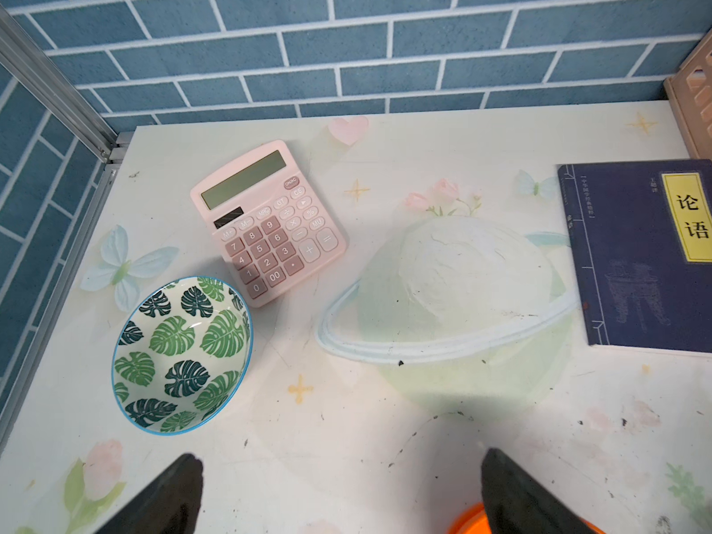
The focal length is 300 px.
Measured from the fingertips, the pink calculator at [269, 222] is 26.2 centimetres away.
Compared with the jaws, the navy book at [662, 259] is off to the right.
The forward offset of the navy book at [662, 259] from the gripper's fingertips along the gripper's pointing direction is 19.3 centimetres.
